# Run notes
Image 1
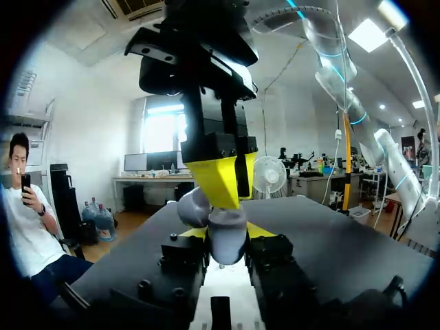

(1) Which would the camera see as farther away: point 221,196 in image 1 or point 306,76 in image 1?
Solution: Point 306,76 in image 1
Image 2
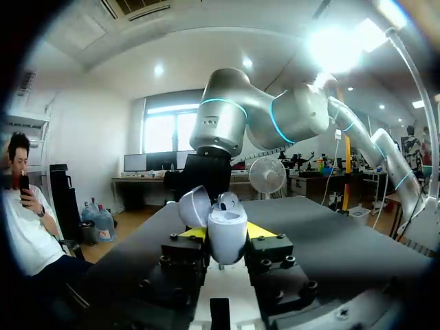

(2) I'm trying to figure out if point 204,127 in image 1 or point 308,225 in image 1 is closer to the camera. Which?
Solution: Point 204,127 in image 1
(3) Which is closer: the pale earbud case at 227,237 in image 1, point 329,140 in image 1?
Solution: The pale earbud case at 227,237 in image 1
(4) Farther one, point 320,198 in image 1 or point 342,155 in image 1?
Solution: Point 342,155 in image 1
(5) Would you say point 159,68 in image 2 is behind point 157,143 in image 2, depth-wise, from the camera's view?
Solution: No
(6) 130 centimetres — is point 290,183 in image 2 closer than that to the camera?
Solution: No
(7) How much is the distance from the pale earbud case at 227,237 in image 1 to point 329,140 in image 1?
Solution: Approx. 363 centimetres
